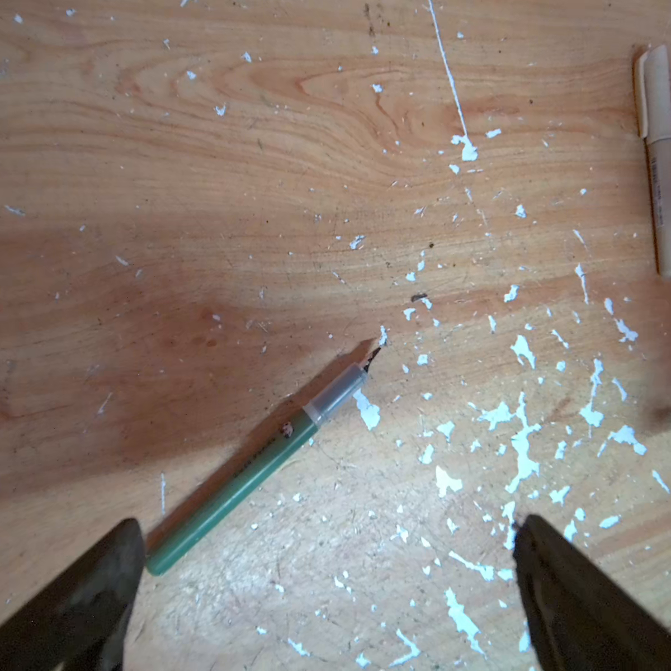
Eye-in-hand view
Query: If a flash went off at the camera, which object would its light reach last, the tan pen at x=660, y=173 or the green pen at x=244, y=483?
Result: the tan pen
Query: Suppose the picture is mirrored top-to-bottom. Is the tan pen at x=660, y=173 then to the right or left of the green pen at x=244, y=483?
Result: right
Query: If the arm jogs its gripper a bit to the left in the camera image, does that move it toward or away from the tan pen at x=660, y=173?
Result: away from
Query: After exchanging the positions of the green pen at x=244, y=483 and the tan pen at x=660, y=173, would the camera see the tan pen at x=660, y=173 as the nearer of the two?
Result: yes
